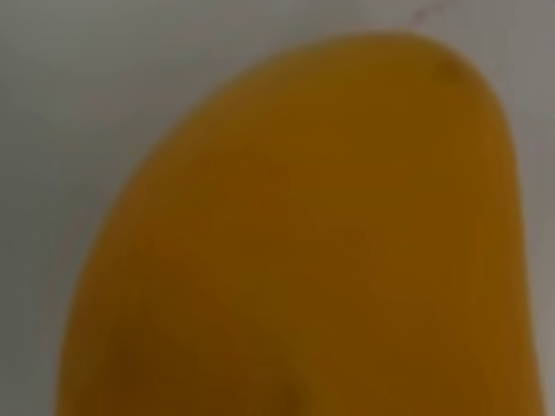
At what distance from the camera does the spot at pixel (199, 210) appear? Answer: About 135 millimetres from the camera.
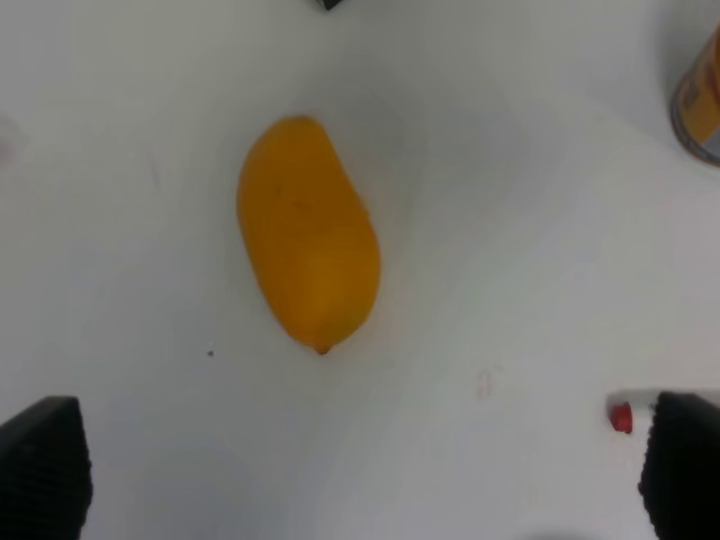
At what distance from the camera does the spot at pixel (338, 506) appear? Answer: About 347 millimetres from the camera.
